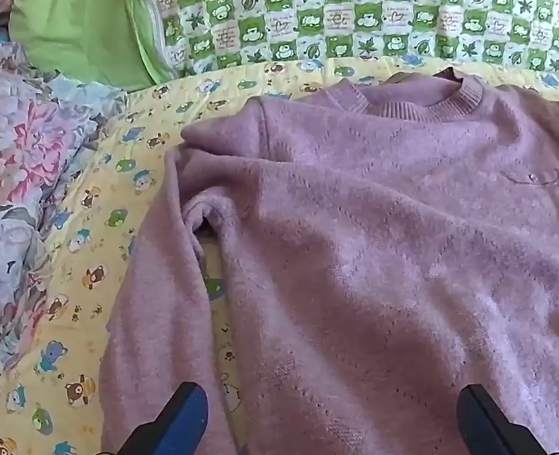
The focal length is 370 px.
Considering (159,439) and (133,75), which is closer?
(159,439)

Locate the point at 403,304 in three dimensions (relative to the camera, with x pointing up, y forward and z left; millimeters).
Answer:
(-48, 220, -79)

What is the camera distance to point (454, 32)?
441 millimetres

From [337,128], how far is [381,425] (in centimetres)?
27.3

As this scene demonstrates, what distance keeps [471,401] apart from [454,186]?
27.4cm

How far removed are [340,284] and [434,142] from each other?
0.673 feet

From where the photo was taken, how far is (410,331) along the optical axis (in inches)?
7.97

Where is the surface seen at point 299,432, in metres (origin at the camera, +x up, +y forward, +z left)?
(-0.107, 0.172, -0.008)

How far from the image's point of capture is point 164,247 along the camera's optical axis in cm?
28.0

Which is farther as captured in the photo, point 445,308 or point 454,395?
point 445,308

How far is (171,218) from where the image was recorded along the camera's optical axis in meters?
0.296

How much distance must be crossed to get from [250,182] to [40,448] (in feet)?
0.935

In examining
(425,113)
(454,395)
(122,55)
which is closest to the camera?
(454,395)

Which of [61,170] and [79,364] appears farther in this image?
[61,170]

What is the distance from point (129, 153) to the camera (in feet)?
1.420

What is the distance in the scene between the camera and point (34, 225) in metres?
0.374

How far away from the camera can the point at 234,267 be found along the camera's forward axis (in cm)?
27.3

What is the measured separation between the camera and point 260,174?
0.311m

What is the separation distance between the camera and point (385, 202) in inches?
11.29

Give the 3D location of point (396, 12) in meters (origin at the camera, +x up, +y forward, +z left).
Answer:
(0.311, 0.436, -0.149)

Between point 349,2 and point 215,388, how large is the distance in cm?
49.1

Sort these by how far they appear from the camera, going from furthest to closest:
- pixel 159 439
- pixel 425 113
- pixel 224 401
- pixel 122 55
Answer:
pixel 122 55 → pixel 425 113 → pixel 224 401 → pixel 159 439

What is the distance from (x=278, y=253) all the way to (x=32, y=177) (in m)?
0.342
